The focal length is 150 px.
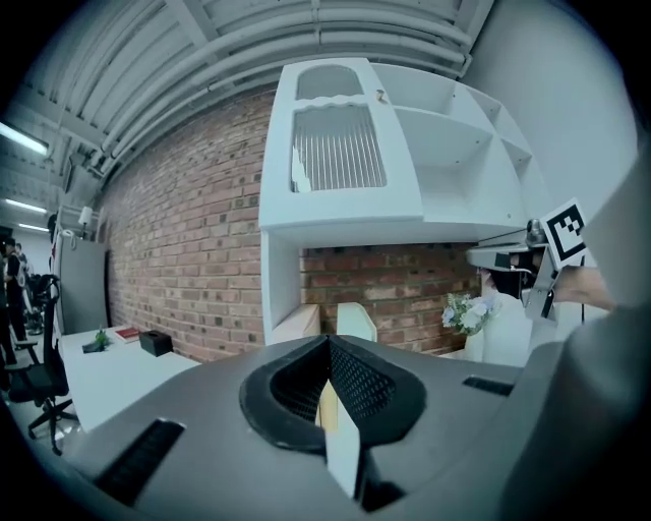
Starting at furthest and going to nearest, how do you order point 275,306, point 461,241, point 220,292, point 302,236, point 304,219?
point 220,292 > point 461,241 > point 302,236 > point 275,306 > point 304,219

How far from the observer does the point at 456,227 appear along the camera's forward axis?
0.949 ft

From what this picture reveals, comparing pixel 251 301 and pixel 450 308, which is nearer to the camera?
pixel 450 308

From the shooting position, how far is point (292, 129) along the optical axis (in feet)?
0.910

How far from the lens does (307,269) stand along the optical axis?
56.9cm

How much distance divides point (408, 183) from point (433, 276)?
0.450 m

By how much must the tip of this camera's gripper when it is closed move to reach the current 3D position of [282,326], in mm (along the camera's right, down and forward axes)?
(-93, 76, 167)

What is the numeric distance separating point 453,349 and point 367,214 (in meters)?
0.720

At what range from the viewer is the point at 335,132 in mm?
274

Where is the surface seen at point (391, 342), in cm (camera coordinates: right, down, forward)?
(24.8, 32.2, 52.8)

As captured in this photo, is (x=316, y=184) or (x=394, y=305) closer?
(x=316, y=184)

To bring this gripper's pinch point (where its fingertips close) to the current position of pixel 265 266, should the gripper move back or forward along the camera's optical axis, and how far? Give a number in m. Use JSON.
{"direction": "forward", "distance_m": 0.159}

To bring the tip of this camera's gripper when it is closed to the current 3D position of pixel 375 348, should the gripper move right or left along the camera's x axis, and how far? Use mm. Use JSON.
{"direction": "right", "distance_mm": 22}

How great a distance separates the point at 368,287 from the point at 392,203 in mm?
368

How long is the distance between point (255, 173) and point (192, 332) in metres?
0.838

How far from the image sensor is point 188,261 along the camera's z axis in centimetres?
61.5

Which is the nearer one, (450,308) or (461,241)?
(450,308)

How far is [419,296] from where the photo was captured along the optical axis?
21.06 inches

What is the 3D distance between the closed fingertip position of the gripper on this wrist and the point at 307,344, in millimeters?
27

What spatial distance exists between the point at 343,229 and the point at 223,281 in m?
0.583

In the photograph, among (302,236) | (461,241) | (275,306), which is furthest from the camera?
(461,241)

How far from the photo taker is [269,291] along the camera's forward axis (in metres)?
0.265

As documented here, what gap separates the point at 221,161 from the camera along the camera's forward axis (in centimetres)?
64.8

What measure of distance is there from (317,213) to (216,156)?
0.878 metres

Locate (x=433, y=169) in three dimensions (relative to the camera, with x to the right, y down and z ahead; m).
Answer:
(0.435, -0.366, 0.500)

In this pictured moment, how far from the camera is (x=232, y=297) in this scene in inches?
23.04

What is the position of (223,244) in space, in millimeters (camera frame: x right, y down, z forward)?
(-457, -64, 606)
